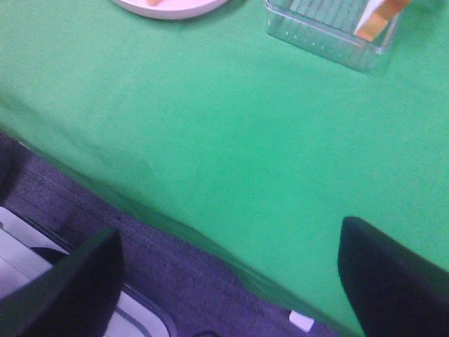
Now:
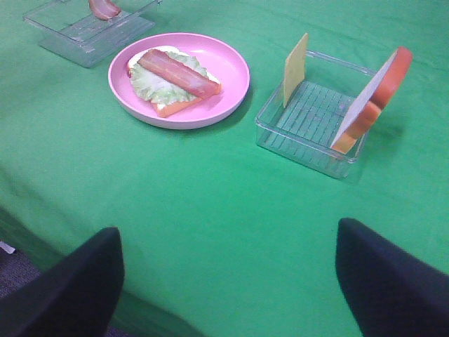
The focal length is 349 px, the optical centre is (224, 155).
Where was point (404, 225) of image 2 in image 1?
[432, 120]
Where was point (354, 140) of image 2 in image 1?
[385, 21]
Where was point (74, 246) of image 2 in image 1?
[78, 160]
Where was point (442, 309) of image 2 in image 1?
on the gripper
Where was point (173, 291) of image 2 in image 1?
[183, 202]
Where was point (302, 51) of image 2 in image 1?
out of view
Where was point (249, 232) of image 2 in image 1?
[259, 139]
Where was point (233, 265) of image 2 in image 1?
[243, 174]
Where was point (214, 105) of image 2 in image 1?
out of view
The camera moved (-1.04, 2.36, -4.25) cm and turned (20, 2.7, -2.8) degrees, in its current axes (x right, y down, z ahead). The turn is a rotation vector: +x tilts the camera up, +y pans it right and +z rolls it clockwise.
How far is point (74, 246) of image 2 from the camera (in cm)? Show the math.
Same point in image 1: (78, 160)
Lens distortion: small
Without the rotation = (78, 160) rotated by (-20, -2.7, 2.8) degrees = (44, 281)
Parallax in y = 281 − 246 = 35 px
Pixels from centre = 281 − 155 = 126 px
Depth = (focal length × move down − pixels from centre × move ahead) / parallax = (349 × 2.36 − 126 × (-4.25)) / 35 = (823.64 − (-535.5)) / 35 = 1359.14 / 35 = 38.8 cm
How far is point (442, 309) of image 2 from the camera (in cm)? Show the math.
Same point in image 1: it moves with the camera, so can't triangulate
Depth ≈ 6.7 cm
